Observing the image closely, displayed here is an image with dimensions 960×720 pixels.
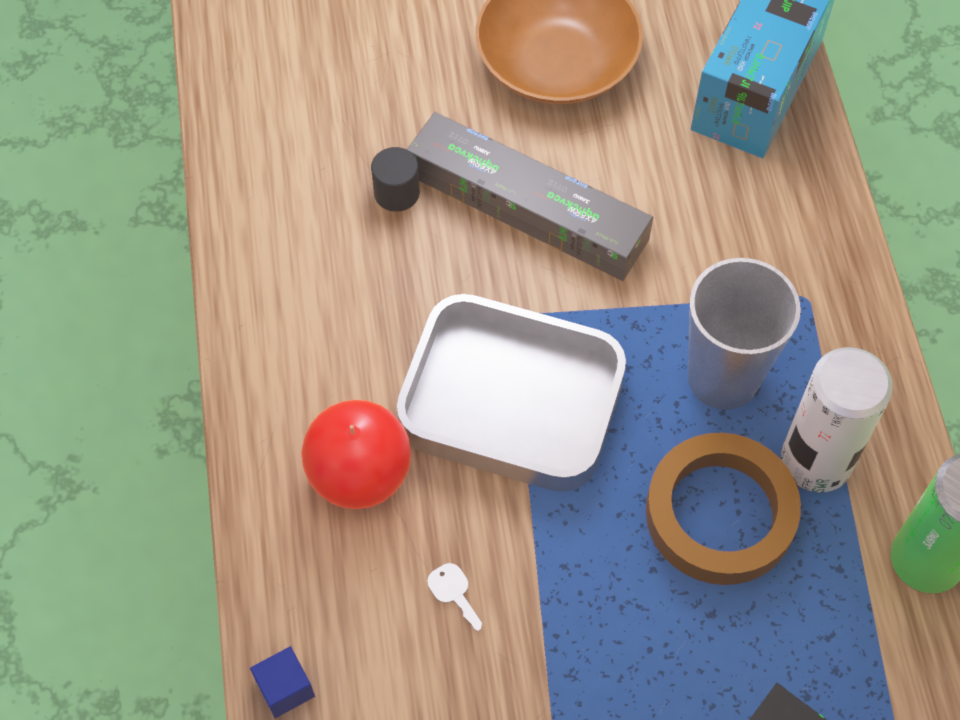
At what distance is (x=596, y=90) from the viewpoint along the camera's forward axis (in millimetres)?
1304

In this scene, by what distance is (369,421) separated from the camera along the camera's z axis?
110.2cm

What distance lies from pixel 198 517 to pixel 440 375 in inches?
27.18

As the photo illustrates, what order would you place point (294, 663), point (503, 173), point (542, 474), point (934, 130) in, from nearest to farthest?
point (294, 663), point (542, 474), point (503, 173), point (934, 130)

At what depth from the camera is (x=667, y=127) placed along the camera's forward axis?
1305 millimetres

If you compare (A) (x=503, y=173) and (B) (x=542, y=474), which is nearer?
(B) (x=542, y=474)

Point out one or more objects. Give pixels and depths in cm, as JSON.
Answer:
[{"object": "cylinder", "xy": [395, 179], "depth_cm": 123.4}, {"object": "can", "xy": [836, 418], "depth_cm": 104.2}]

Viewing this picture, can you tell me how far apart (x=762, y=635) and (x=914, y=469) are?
177 millimetres

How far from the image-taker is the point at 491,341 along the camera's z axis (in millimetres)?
1206

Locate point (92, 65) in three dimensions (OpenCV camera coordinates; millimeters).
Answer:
(-516, -392, 2094)

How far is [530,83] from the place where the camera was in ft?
4.33

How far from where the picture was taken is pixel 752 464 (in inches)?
44.83

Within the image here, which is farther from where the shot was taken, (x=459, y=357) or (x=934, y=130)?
(x=934, y=130)

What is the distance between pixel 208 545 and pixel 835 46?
3.474 feet

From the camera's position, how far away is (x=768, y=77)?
1231mm

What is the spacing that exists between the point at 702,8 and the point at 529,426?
43.2 centimetres

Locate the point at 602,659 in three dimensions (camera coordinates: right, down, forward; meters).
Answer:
(0.085, 0.208, 1.093)

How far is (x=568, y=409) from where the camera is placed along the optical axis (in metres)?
1.18
